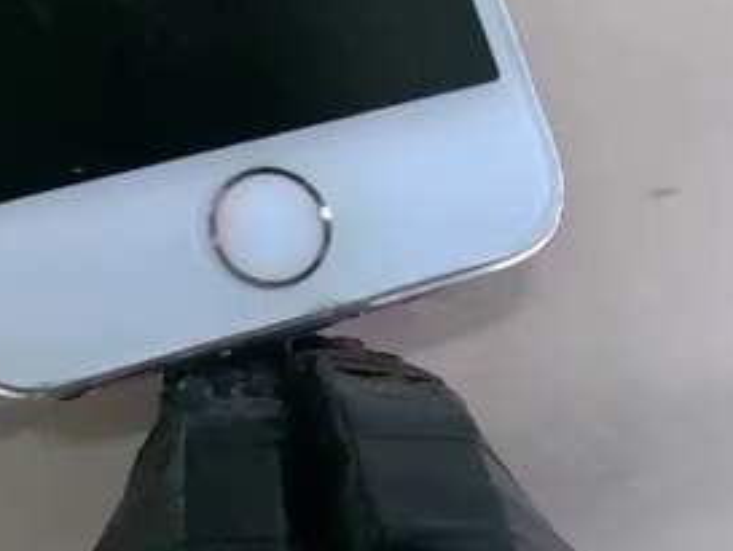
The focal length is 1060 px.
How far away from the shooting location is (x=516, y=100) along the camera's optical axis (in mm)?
106

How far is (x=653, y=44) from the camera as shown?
12.9 cm

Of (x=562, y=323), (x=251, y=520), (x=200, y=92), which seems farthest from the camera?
(x=562, y=323)

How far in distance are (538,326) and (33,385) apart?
0.057 m

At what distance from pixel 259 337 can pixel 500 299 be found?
1.40 inches

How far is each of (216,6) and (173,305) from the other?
1.10 inches

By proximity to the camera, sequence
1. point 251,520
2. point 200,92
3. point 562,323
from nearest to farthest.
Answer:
point 251,520 < point 200,92 < point 562,323

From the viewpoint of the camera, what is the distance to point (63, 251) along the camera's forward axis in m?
0.084

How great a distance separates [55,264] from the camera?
0.083 meters

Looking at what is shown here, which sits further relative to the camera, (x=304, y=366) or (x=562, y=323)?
(x=562, y=323)

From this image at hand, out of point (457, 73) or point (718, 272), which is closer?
point (457, 73)

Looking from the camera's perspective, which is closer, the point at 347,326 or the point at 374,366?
the point at 374,366

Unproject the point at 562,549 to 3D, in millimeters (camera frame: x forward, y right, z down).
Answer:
(70, 12, 17)

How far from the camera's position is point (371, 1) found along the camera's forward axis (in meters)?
0.103

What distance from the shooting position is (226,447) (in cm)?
7.3

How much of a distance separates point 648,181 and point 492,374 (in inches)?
1.17

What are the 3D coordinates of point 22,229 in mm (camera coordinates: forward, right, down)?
(83, -28, -4)

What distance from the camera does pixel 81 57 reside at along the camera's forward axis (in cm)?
8.7

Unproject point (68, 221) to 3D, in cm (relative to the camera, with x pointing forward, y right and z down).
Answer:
(8.4, -2.4, -0.4)

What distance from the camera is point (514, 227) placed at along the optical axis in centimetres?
10.4

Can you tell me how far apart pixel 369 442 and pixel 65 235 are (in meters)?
0.031

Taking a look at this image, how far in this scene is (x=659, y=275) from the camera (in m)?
0.125

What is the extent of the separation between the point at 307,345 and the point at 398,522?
1.05 inches
